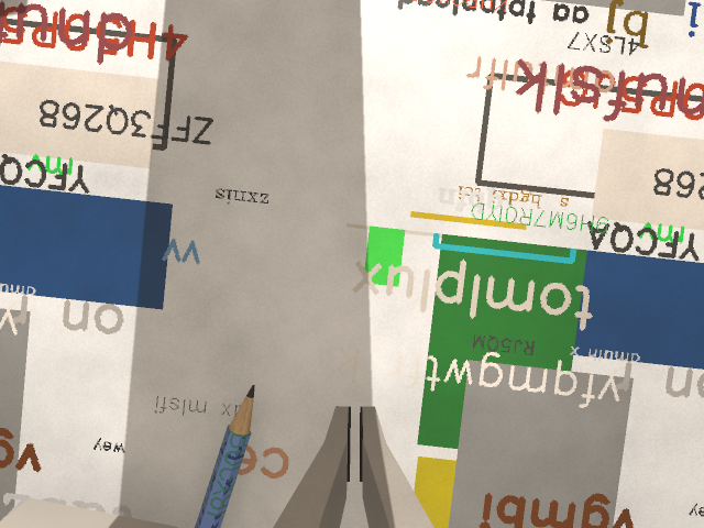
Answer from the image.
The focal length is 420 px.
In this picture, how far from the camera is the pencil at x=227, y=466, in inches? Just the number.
6.4
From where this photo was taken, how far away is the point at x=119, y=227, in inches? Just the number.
6.6
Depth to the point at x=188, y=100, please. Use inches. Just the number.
6.6
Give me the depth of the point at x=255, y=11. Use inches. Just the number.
6.5
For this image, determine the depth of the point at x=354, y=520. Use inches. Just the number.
6.8
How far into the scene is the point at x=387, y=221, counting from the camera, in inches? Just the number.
6.6
